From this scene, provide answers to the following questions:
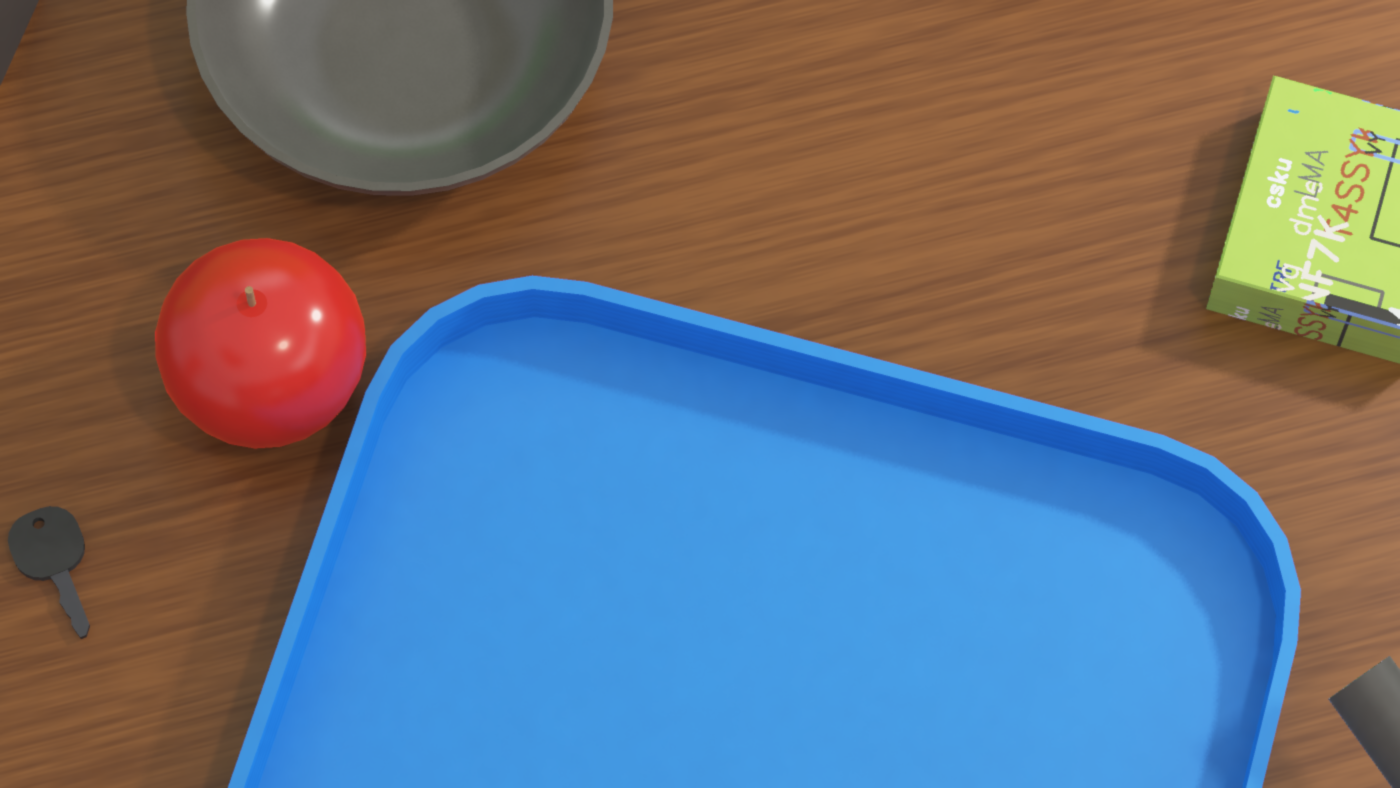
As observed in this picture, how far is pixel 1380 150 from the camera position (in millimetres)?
1345

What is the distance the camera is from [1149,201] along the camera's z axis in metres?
1.37

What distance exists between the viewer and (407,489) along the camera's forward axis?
4.331ft

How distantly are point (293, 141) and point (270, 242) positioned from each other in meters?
0.07

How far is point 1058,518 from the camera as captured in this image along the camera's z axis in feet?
4.32

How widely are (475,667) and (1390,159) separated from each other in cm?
34.5

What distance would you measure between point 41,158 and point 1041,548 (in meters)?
0.36

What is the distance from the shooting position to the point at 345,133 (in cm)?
136.9

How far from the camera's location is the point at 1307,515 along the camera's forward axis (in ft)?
4.34

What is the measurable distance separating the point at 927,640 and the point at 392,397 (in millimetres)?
191

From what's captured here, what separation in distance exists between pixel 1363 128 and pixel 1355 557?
0.14 m

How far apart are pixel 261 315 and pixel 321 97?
0.12 metres

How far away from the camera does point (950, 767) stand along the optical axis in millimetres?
1285

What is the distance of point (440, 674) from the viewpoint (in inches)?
50.99

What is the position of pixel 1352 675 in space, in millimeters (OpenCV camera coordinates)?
(209, 90, 1301)

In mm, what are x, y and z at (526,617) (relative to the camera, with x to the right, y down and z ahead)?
(-56, 72, 1303)

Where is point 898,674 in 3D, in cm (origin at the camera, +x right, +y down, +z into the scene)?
(6.3, 8.9, 129.7)

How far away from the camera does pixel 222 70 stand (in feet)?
4.45
